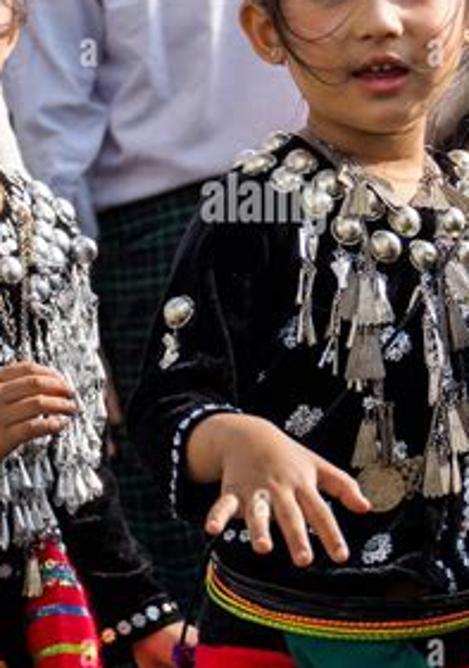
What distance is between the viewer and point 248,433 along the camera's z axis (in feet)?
17.3

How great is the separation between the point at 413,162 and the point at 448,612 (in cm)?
61

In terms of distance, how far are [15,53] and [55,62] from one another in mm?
104

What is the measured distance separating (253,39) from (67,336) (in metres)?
0.43

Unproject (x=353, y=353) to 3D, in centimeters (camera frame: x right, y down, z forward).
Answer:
(13, 2, 585)

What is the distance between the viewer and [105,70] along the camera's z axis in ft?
30.0

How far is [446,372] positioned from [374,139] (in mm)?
346

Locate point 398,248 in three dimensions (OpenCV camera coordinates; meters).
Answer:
(0.19, -0.10, 5.93)

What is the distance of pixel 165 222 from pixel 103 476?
2.47 m

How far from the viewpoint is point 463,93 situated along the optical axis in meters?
7.07

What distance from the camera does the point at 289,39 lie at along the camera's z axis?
610cm

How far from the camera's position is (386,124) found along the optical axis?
6008 millimetres

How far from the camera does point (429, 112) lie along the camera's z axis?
249 inches

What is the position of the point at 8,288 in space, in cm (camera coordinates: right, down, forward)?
(-27, -5, 618)

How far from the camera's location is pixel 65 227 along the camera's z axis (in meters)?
6.48

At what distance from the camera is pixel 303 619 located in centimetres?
579

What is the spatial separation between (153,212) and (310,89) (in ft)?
9.83

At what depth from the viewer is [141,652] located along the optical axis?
6.56 metres
